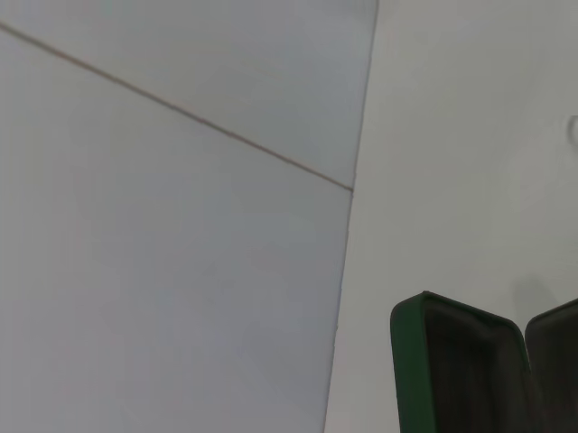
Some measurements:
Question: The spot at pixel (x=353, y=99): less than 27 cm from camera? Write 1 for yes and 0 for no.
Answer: 0

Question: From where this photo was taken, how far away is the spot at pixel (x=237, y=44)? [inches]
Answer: 19.3 in

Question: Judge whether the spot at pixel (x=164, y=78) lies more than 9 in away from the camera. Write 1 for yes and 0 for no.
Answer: 1

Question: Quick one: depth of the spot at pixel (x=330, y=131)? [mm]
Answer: 514 mm

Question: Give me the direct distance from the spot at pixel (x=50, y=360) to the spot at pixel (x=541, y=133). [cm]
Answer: 32.4 cm

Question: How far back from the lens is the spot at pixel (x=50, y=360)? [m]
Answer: 0.328 m

